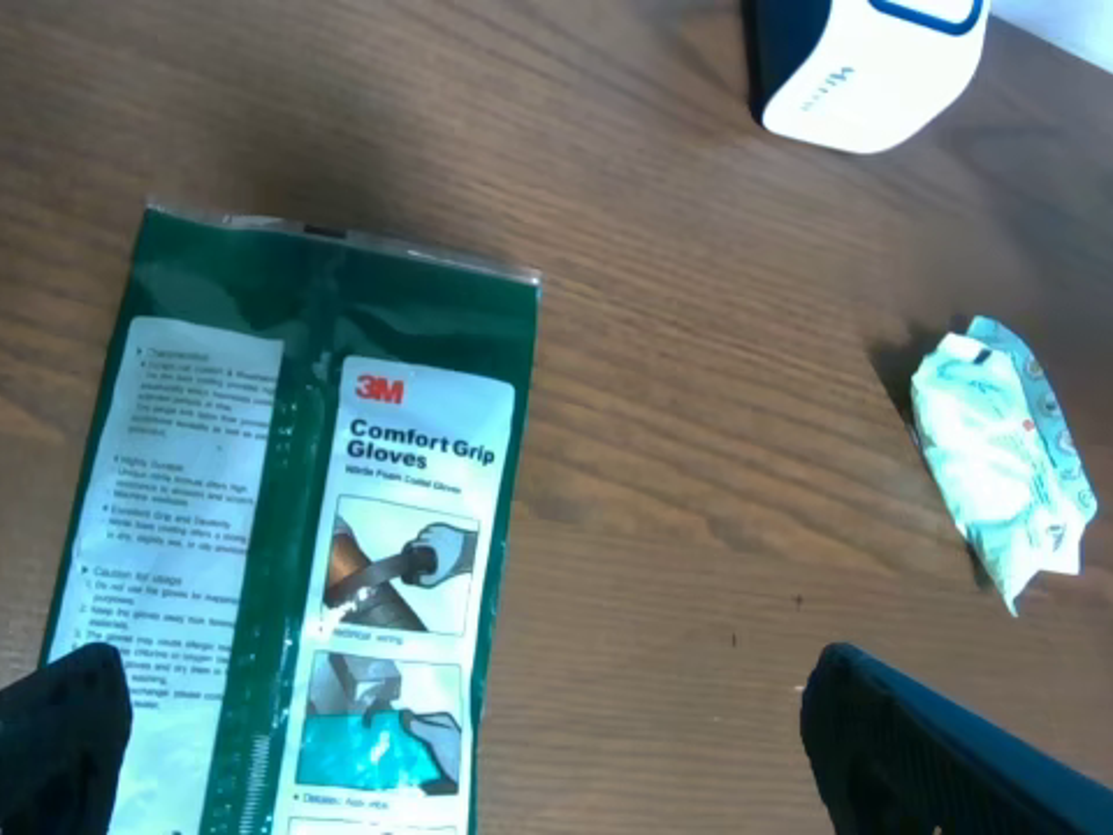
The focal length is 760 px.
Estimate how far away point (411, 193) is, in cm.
29.5
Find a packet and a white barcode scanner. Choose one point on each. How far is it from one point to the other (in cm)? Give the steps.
Packet: at (286, 553), depth ≈ 23.1 cm
White barcode scanner: at (868, 61), depth ≈ 33.0 cm
Difference across the image ≈ 30.7 cm
Depth difference = 33.0 - 23.1 = 9.9 cm
Total distance = √(difference across the image² + depth difference²) = √(30.7² + 9.9²) = 32.3 cm
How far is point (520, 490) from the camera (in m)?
0.285
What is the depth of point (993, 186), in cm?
43.0
